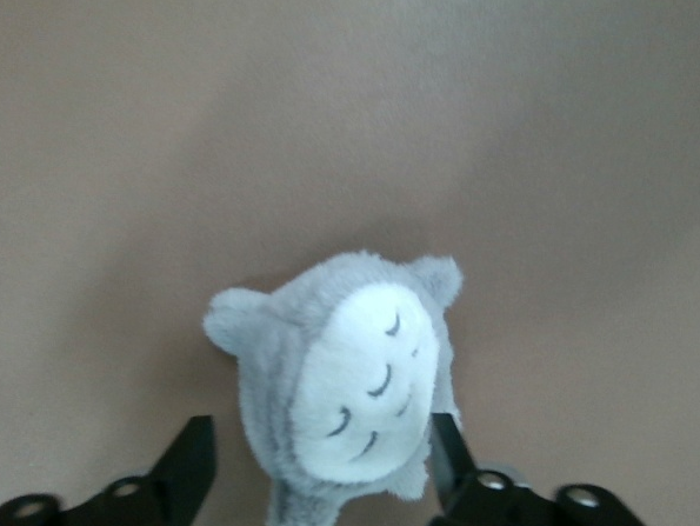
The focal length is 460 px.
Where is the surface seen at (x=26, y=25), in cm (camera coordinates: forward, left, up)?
(19.8, 14.1, 10.4)

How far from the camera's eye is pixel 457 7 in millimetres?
196

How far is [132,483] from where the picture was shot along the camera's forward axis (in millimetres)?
110

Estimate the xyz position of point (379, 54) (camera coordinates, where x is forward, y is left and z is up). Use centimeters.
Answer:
(19.9, -1.3, 9.1)

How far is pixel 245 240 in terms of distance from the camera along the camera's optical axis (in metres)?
0.207

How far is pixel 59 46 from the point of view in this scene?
0.652ft

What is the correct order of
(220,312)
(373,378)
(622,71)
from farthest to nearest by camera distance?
(622,71) > (220,312) > (373,378)

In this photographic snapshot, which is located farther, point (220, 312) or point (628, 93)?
point (628, 93)

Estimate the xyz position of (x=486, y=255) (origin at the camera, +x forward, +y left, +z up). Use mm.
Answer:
(208, -62, 3)

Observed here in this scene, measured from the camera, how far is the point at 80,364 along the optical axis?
0.212 metres

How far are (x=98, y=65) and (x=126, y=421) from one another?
16.3 centimetres

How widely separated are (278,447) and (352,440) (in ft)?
0.080

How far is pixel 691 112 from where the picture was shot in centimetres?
19.9

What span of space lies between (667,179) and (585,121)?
0.046 metres

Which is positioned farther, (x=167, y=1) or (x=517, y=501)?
(x=167, y=1)

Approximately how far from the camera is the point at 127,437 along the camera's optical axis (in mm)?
215

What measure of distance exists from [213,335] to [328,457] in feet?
0.232

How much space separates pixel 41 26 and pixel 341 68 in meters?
0.132

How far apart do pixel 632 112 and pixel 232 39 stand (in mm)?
180

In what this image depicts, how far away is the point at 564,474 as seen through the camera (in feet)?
0.712

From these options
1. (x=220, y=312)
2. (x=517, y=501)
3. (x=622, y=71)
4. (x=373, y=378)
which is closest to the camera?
(x=517, y=501)

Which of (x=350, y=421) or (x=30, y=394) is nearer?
(x=350, y=421)

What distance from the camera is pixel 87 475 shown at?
217mm
